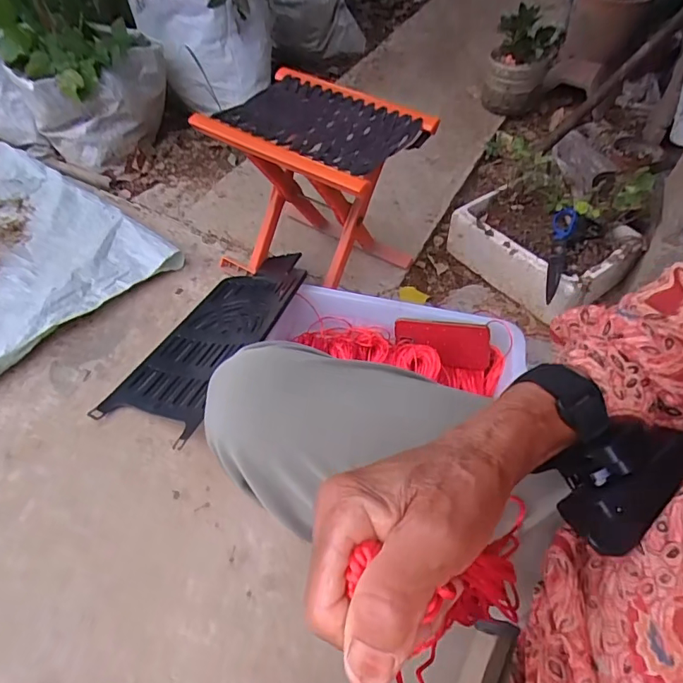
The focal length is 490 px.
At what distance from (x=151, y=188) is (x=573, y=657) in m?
1.256

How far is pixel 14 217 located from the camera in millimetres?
1114

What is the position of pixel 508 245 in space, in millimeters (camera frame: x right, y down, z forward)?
(324, -187, 947)

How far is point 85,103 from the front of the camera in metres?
1.174

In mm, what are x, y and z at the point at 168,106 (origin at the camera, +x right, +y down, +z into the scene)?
(-541, -738, 1528)

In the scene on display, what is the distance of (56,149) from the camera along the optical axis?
1.333 m

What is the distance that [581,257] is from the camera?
929mm

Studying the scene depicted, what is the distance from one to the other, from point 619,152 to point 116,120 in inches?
49.39

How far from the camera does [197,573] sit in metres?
0.656

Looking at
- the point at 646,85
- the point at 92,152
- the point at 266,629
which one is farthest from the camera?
the point at 646,85

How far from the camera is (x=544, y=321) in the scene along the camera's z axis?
0.931 metres

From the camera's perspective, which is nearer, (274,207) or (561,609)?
(561,609)

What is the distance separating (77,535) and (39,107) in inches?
41.34

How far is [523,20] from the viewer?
1231 mm

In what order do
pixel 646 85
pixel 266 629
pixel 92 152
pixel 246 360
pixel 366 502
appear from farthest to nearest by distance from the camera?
1. pixel 646 85
2. pixel 92 152
3. pixel 266 629
4. pixel 246 360
5. pixel 366 502

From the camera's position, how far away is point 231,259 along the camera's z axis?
3.421 feet

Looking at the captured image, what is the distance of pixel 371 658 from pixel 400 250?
3.097 feet

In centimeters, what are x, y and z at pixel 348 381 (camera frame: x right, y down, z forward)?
(0.5, 2.8, 34.7)

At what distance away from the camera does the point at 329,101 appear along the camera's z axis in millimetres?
854

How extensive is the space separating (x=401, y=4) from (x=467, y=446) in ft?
7.747

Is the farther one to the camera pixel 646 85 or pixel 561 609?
pixel 646 85

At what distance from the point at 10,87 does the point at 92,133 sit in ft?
0.930

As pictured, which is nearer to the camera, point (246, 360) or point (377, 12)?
point (246, 360)
